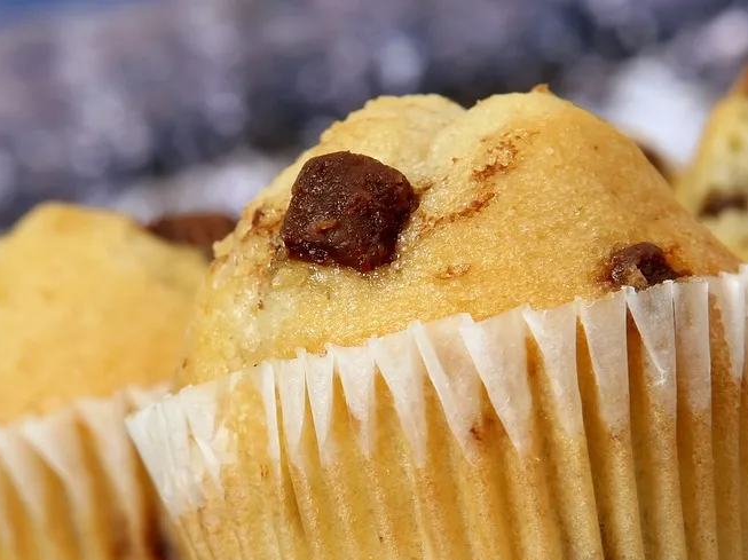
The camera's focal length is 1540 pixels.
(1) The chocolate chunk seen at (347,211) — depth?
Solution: Roughly 15.4cm from the viewpoint.
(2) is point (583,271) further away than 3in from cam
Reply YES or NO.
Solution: YES
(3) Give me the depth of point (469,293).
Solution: The depth is 15.1cm.
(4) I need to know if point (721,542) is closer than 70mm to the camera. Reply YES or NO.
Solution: NO
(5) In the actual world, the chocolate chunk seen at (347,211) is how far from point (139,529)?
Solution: Approximately 5.8cm.
